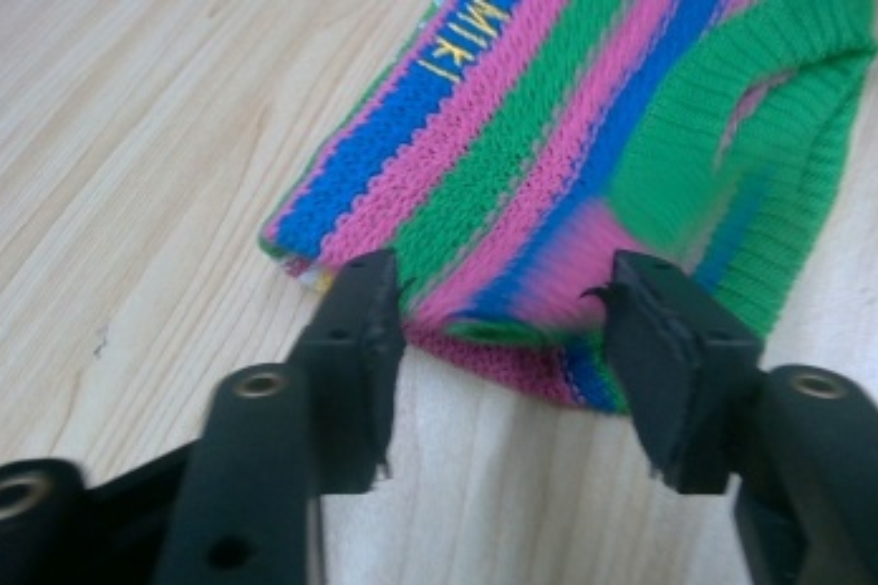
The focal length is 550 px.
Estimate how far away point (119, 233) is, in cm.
19.6
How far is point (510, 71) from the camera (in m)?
0.160
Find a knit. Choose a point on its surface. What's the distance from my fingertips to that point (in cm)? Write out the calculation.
Where the fingertips would meet: pixel (513, 312), depth ≈ 11.2 cm
Knit: pixel (573, 132), depth ≈ 15.1 cm
Forward = object depth − fingertip depth = 15.1 − 11.2 = 3.9 cm
Right of the fingertips ≈ 2.0 cm
Down from the fingertips ≈ -4.9 cm
Distance = √(forward² + right² + down²) = √(3.9² + 2.0² + (-4.9)²) = 6.6 cm
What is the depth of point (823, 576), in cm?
5.4
